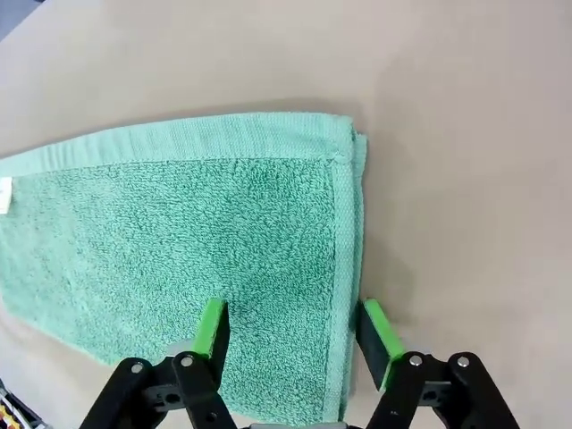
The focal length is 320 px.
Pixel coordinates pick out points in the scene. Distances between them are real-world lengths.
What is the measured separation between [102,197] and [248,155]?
0.322ft

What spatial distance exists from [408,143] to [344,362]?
0.344 ft

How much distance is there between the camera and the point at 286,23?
0.118 meters

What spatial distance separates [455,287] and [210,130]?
13.1cm

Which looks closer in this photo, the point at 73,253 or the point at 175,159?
the point at 175,159

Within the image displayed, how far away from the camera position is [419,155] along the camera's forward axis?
11.9cm

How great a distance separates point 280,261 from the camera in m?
0.143

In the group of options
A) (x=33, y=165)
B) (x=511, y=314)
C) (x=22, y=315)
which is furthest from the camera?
(x=22, y=315)

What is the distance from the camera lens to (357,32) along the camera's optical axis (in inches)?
4.39

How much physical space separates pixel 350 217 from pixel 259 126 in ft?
0.173

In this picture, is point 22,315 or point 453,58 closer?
point 453,58

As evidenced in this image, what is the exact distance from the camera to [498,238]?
118 millimetres

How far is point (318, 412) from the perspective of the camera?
150 millimetres

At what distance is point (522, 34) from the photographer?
0.090 metres

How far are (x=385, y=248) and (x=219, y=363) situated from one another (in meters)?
0.082

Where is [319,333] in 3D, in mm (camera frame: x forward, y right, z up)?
(147, 16, -55)

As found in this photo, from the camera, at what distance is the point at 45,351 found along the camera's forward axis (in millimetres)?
283

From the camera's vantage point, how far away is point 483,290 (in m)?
0.126

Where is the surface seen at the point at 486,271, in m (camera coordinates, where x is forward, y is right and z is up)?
(0.123, 0.089, -0.023)

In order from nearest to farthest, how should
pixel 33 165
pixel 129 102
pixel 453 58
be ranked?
pixel 453 58
pixel 129 102
pixel 33 165

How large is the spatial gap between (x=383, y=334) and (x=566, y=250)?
98mm

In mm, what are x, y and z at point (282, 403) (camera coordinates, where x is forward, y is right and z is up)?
(159, -2, -102)

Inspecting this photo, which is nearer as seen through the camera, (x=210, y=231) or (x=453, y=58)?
(x=453, y=58)
